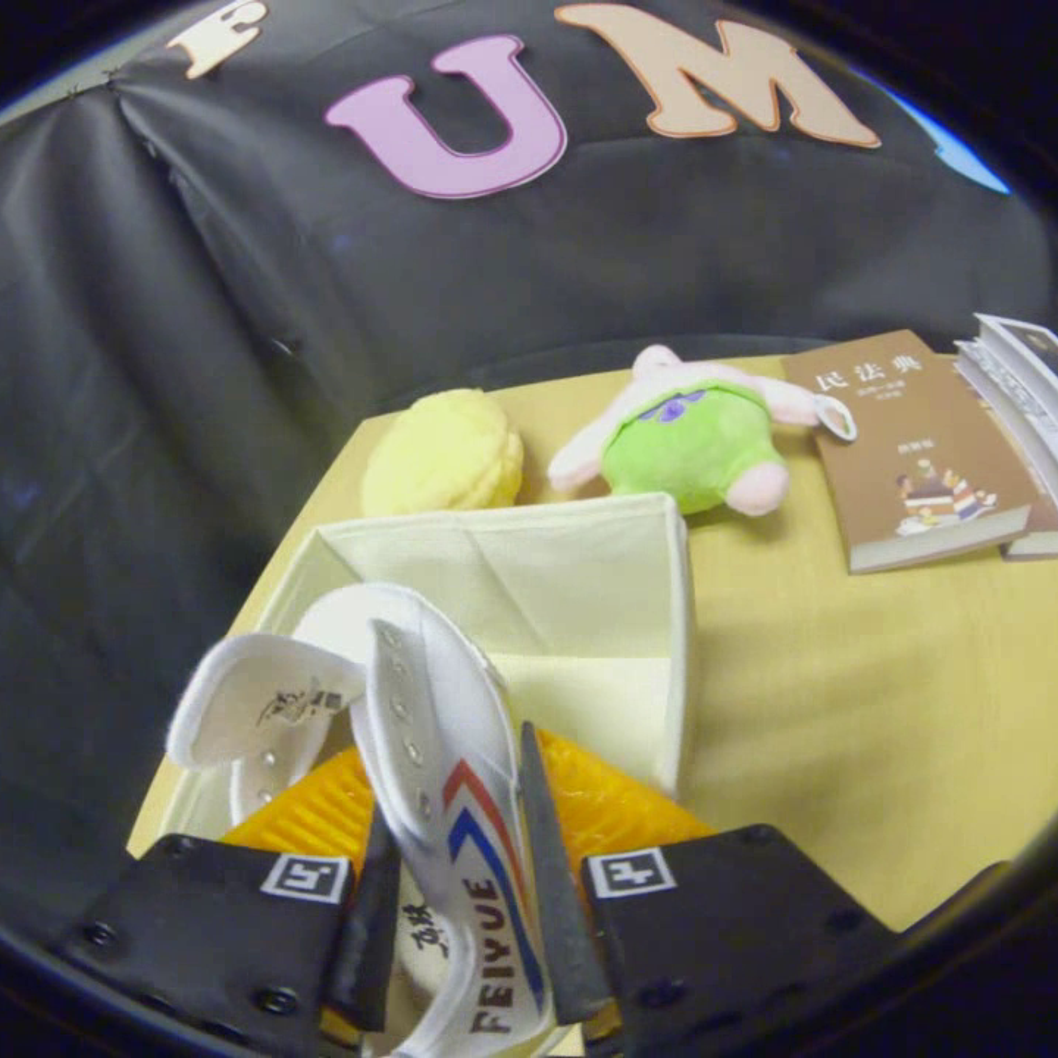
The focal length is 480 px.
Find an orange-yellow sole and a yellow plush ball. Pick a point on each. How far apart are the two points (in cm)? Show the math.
Orange-yellow sole: pixel (607, 808), depth ≈ 9.4 cm
Yellow plush ball: pixel (443, 454), depth ≈ 40.7 cm
Gap in the image plane ≈ 17.0 cm
Depth gap = 40.7 - 9.4 = 31.3 cm
Distance = √(gap in the image plane² + depth gap²) = √(17.0² + 31.3²) = 35.6 cm
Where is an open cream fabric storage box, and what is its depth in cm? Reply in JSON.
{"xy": [600, 582], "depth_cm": 22.7}
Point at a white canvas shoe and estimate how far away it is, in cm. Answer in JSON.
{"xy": [431, 735], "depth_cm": 12.6}
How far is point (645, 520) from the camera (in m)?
0.185
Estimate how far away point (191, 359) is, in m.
0.698
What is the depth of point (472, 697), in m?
0.141
